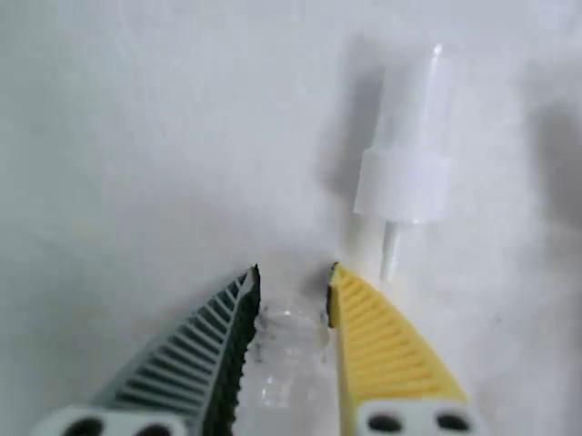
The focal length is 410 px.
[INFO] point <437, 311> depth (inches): 5.5
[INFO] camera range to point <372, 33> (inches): 4.8
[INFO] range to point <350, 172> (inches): 5.2
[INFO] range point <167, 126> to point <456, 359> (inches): 4.9
